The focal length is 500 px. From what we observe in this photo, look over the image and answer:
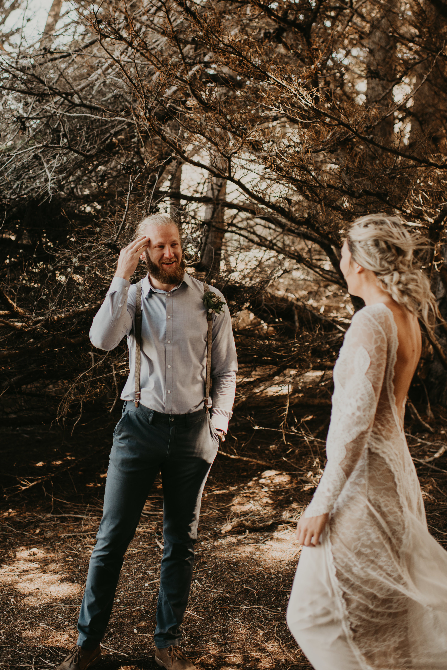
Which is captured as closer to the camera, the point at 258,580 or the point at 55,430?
the point at 258,580

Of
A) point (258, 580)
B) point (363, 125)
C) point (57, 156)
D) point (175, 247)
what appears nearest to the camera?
point (175, 247)

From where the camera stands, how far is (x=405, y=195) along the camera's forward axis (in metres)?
4.14

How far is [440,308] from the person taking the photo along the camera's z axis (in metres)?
6.46

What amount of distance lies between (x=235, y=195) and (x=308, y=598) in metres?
5.99

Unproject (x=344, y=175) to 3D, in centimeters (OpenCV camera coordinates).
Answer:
(103, -135, 425)

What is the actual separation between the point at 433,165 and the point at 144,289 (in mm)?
2468

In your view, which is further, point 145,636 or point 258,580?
point 258,580

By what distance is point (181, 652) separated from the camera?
2.52 metres

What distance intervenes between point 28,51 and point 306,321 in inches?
175

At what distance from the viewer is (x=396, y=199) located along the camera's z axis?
13.9ft

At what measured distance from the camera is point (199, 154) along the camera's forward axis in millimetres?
5051

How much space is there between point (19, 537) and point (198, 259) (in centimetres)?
302

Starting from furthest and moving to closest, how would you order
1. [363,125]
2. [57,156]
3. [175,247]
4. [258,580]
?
[57,156] → [363,125] → [258,580] → [175,247]

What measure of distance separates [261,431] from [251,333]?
1.73 meters

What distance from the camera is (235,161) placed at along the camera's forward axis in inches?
183

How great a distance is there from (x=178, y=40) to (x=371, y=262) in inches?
123

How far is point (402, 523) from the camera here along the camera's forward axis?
5.91 ft

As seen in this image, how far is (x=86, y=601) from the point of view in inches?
93.7

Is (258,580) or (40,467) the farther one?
(40,467)

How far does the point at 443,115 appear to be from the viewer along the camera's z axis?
576cm

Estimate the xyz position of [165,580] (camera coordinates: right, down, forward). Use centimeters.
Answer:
(-29, 123, 250)

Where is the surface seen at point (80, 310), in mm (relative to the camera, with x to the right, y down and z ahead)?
(-1198, -207, 4199)
